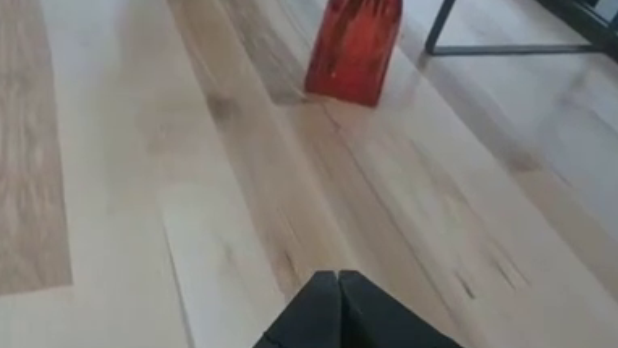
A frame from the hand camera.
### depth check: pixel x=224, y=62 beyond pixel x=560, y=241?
Yes

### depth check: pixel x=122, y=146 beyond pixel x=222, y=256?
Yes

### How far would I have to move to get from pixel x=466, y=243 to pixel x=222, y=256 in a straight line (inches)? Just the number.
5.2

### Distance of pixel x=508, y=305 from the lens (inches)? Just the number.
10.3

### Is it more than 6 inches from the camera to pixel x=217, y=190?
Yes

